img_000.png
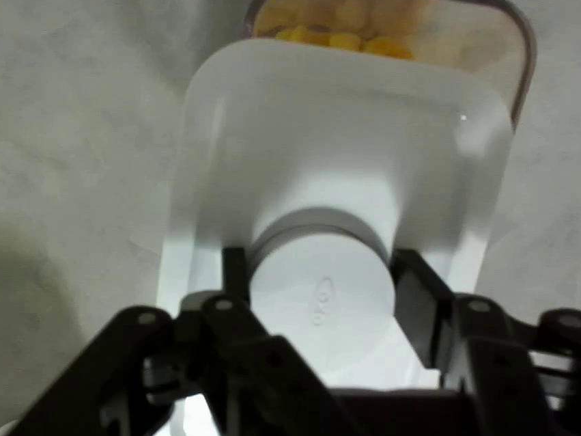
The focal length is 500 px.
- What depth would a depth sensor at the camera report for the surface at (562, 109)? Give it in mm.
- 341 mm
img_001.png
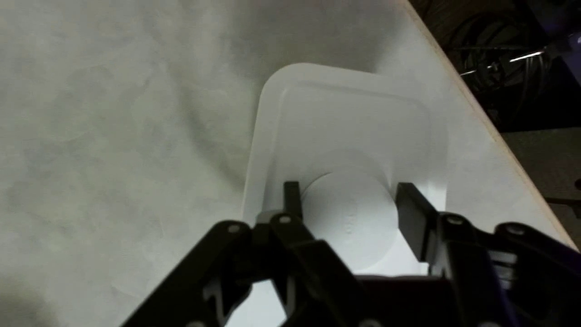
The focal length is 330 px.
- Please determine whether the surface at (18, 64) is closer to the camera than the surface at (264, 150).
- no
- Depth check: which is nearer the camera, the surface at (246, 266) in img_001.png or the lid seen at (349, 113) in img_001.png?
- the surface at (246, 266) in img_001.png
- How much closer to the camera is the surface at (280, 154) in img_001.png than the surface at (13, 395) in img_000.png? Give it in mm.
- 210 mm
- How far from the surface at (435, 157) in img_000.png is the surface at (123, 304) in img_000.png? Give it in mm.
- 271 mm
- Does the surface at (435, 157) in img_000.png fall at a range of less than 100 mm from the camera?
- no
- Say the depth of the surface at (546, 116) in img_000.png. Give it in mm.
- 341 mm
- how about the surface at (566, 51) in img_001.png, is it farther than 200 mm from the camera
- yes
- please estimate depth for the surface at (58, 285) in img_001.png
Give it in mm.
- 326 mm
